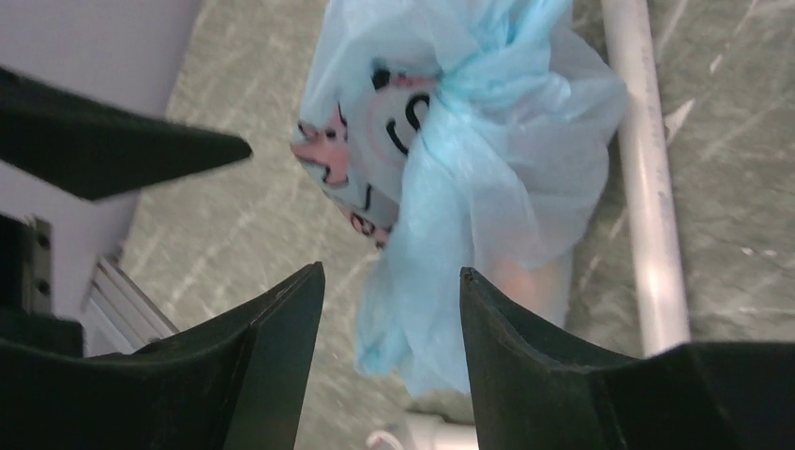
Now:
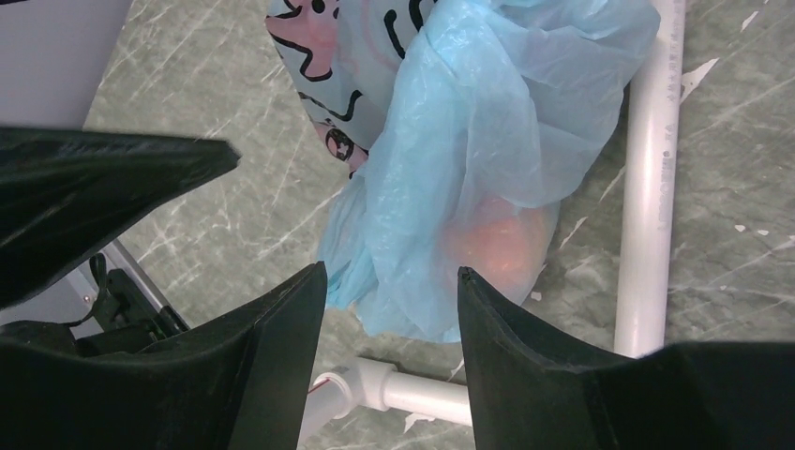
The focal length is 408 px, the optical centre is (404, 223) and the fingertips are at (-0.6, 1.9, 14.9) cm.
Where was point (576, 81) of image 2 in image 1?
[558, 156]
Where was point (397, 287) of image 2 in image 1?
[429, 354]
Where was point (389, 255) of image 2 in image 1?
[419, 327]
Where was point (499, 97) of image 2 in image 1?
[491, 187]
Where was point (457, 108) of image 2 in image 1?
[458, 201]
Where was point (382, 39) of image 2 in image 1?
[385, 144]
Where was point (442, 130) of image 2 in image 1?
[449, 220]
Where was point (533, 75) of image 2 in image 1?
[519, 161]
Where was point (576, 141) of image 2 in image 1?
[569, 201]
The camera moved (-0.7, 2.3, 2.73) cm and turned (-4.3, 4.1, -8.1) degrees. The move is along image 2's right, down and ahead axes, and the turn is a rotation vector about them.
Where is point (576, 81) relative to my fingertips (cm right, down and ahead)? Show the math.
Match in image 1: (558, 156)
Lens distortion: small
Without the rotation = (558, 156) rotated by (4.3, -4.1, 8.1) degrees = (537, 147)
Parallax in y = 147 - 81 = 66 px
Pixels from centre = 147 - 223 = -76 px
Depth = (focal length * move down - pixels from centre * move ahead) / parallax = (408 * 2.3 - (-76) * 2.73) / 66 = (938.4 - (-207.48)) / 66 = 1145.88 / 66 = 17.4 cm
Right of the camera = (x - centre x) * depth / focal length = (576 - 404) * 17.4 / 408 = 7.3 cm
Down from the camera = (y - centre y) * depth / focal length = (81 - 223) * 17.4 / 408 = -6.1 cm
From the fingertips = (right, down, depth) - fingertips = (7.3, -6.1, 17.4) - (-0.6, 1.9, 14.9) = (7.9, -8.0, 2.5) cm
Would closing now pinch that exact spot? no
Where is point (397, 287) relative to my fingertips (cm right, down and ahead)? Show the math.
Match in image 1: (429, 354)
Lens distortion: small
Without the rotation = (429, 354) rotated by (4.3, -4.1, 8.1) degrees = (383, 321)
Parallax in y = 321 - 287 = 34 px
Pixels from centre = 321 - 223 = 98 px
Depth = (focal length * move down - pixels from centre * move ahead) / parallax = (408 * 2.3 - 98 * 2.73) / 34 = (938.4 - 267.54) / 34 = 670.86 / 34 = 19.7 cm
Right of the camera = (x - centre x) * depth / focal length = (397 - 404) * 19.7 / 408 = -0.3 cm
Down from the camera = (y - centre y) * depth / focal length = (287 - 223) * 19.7 / 408 = 3.1 cm
From the fingertips = (right, down, depth) - fingertips = (-0.3, 3.1, 19.7) - (-0.6, 1.9, 14.9) = (0.3, 1.2, 4.8) cm
Would closing now pinch that exact spot? no
